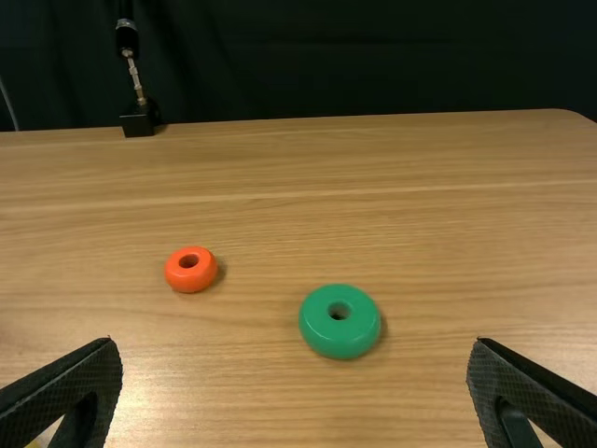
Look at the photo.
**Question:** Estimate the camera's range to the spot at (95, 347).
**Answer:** 8.5 centimeters

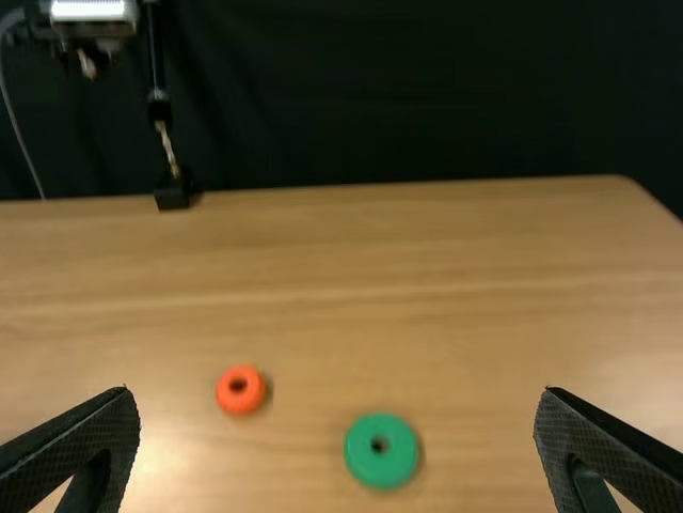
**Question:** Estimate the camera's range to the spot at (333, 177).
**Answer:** 76.3 centimeters

